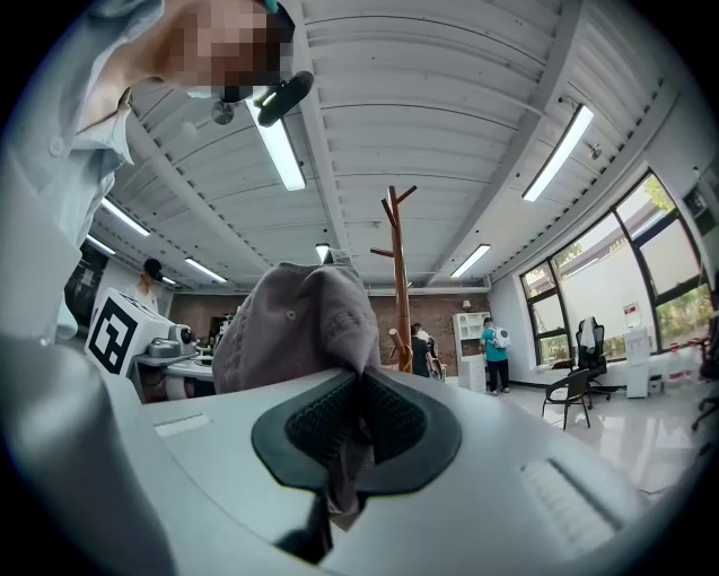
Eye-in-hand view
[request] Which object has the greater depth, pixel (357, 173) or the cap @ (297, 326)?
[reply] pixel (357, 173)
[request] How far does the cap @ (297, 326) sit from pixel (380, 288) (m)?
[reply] 4.33
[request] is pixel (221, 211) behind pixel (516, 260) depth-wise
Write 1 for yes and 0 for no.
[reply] 0
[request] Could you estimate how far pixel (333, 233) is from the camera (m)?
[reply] 2.73
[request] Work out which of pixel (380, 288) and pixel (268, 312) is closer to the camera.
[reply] pixel (268, 312)
